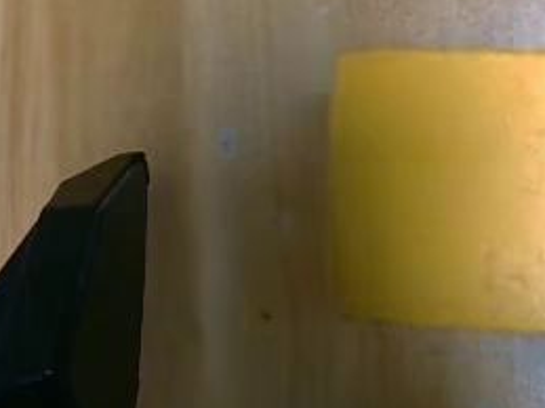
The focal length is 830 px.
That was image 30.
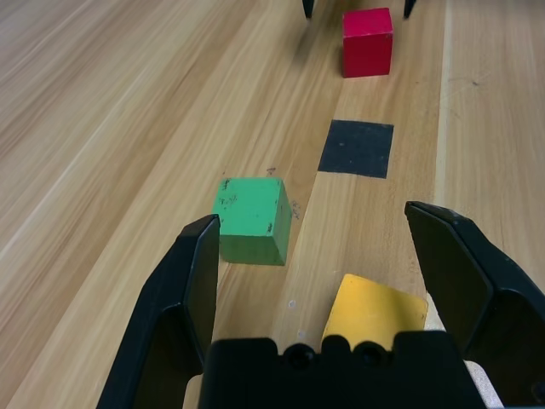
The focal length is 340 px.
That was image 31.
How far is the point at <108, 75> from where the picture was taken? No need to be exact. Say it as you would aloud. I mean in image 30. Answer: One hundred sixty-four millimetres
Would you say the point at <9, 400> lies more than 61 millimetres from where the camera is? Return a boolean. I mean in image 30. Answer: True
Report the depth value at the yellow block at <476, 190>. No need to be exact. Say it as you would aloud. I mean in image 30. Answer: One hundred twelve millimetres
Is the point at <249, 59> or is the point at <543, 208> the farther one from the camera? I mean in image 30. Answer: The point at <249, 59>
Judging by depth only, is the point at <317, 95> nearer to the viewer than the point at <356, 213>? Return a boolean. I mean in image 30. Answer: False
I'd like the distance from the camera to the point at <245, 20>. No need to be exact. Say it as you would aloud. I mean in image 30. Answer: One hundred fifty-eight millimetres
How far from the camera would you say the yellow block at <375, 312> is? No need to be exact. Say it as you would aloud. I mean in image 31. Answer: One hundred forty-eight millimetres
